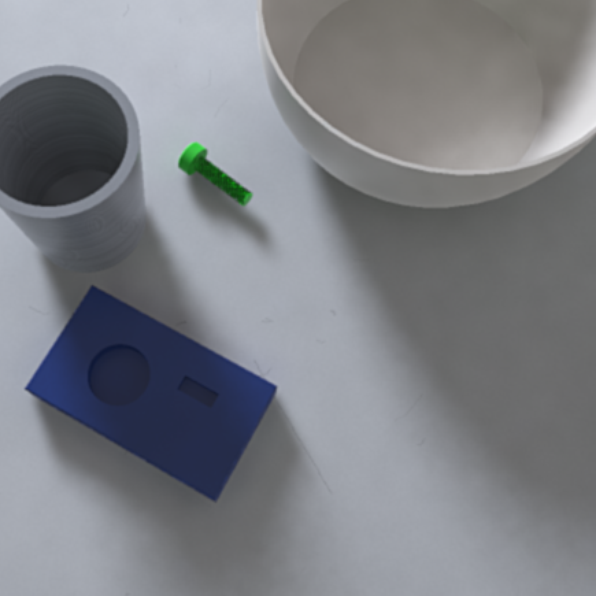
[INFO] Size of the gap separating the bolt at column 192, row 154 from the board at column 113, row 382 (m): 0.05 meters
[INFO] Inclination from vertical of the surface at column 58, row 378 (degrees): 90 deg
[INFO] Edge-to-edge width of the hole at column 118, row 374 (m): 0.02 meters
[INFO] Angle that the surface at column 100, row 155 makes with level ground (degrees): 86 deg
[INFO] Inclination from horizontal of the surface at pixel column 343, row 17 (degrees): 0 deg
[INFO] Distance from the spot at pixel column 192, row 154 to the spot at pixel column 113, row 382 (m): 0.08 meters
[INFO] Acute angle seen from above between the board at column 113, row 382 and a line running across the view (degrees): 28 deg
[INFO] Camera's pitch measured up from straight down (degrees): 18 deg
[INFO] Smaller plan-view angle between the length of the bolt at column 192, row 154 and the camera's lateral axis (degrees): 38 deg
